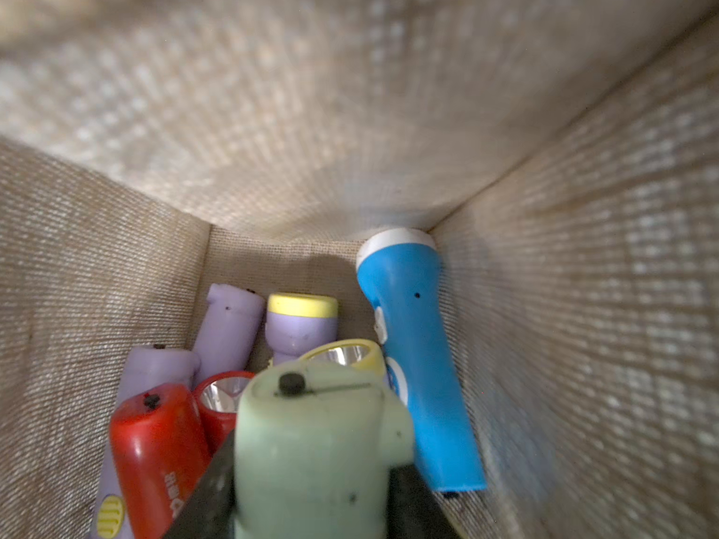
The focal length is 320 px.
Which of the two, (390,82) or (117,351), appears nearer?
(390,82)

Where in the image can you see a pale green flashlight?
(307, 455)

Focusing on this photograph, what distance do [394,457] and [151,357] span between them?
5.01 inches

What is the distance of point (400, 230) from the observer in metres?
0.159

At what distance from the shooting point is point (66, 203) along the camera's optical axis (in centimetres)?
10.0

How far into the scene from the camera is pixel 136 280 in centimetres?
14.4

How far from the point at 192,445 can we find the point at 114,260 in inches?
3.33

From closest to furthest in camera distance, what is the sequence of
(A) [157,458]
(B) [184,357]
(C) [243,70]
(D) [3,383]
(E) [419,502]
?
(C) [243,70]
(E) [419,502]
(D) [3,383]
(A) [157,458]
(B) [184,357]

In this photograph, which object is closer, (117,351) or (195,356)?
(117,351)

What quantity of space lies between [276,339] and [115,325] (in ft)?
0.257

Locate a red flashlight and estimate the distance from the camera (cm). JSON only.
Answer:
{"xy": [157, 450], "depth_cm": 12.1}

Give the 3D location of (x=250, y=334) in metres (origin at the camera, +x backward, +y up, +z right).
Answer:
(-0.188, -0.037, -0.068)

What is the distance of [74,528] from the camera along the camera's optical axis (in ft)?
0.413

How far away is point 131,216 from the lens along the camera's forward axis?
0.432ft

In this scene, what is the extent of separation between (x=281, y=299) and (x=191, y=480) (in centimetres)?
8.8

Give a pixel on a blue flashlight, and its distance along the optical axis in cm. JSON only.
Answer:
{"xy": [411, 363], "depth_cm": 13.9}

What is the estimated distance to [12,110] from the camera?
46mm

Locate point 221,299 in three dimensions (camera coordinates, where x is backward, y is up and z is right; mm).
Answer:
(-182, -17, -84)

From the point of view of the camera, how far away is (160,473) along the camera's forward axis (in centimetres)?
12.1

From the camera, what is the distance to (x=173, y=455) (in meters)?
0.125
